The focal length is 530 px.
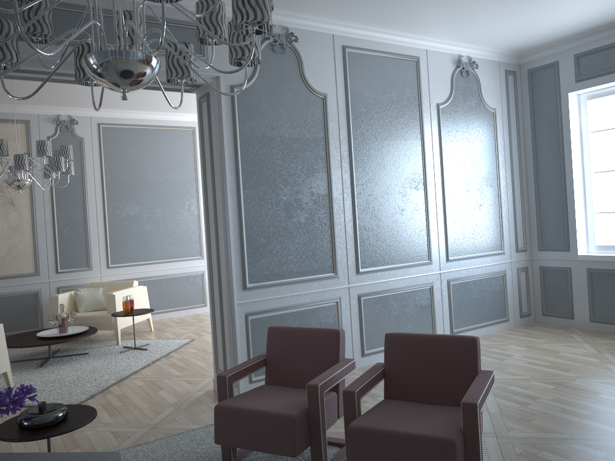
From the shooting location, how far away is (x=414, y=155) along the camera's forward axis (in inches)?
183

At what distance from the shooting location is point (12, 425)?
234 centimetres

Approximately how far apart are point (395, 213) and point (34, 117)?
14.9 ft

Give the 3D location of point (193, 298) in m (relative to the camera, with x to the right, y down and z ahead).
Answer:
(-1.57, 1.06, 7.31)

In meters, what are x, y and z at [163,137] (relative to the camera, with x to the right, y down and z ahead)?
(-1.94, -1.13, 7.16)

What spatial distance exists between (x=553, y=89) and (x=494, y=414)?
344 centimetres

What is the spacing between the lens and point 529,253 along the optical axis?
5.48m

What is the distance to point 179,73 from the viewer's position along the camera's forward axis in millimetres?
2039

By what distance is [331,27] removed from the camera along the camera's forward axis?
4189 mm

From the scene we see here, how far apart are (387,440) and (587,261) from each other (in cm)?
375

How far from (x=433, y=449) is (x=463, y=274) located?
122 inches

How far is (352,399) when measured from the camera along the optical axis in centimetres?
229

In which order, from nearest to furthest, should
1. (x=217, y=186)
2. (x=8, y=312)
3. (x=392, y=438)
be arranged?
(x=392, y=438)
(x=217, y=186)
(x=8, y=312)

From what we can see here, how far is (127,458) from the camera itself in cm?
282

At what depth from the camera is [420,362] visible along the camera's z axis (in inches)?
99.4

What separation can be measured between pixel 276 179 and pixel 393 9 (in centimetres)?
156

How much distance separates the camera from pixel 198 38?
2.05 m

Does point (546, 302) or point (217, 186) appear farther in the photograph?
point (546, 302)

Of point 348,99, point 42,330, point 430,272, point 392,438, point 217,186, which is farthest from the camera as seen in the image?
point 42,330

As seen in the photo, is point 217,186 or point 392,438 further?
point 217,186

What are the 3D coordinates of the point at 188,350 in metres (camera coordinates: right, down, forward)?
(-1.16, 1.27, 5.20)

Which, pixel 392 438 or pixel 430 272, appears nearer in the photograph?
pixel 392 438

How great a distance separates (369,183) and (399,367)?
6.76 feet
